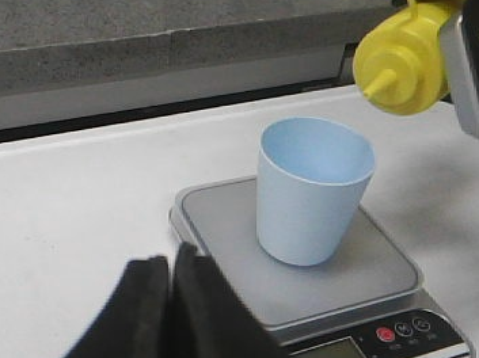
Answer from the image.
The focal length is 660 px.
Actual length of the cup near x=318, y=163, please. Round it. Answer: 10 cm
